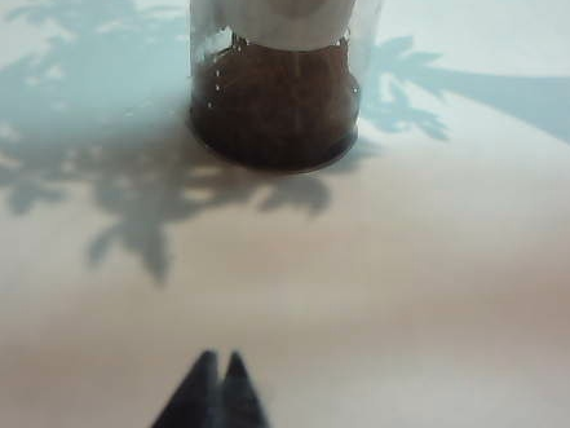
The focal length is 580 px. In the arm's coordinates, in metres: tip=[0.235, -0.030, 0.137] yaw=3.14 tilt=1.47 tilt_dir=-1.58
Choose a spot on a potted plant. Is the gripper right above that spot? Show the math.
Potted plant: pixel (286, 21)
Going straight down, the gripper lands: below the picture
Gap right in the picture: about 0.013 m
Gap up in the picture: about 0.203 m
Picture right, in the arm's axes = (cos(yaw), sin(yaw)) = (cos(3.14), sin(3.14)) = (-1.000, 0.002)
Picture up, in the arm's axes = (-sin(yaw), cos(yaw)) = (-0.002, -1.000)
Move = gap right * picture right + gap up * picture up = 0.013 * (-1.000, 0.002) + 0.203 * (-0.002, -1.000) = (-0.013, -0.203) m
Target = tip + move = (0.235, -0.030) + (-0.013, -0.203) = (0.222, -0.233) m
Length of the move = sqrt((-0.013)^2 + (-0.203)^2) = 0.203 m
Lined up (within 0.02 m)? 0.203 >= 0.02, so no
